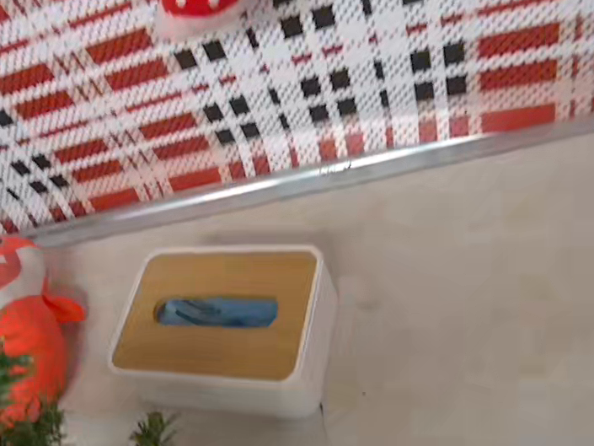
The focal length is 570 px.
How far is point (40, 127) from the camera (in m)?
0.64
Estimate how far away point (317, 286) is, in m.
0.46
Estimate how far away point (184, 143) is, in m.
0.66
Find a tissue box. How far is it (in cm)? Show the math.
Pixel: (201, 351)
Endpoints: (214, 409), (231, 246)
Size in pixels = √((231 − 214)² + (409 − 246)²) = 164 px
Physical size ≈ 13.4 cm
Depth = focal length × physical size / size in pixels = 570 × 13.4 / 164 = 46.6 cm
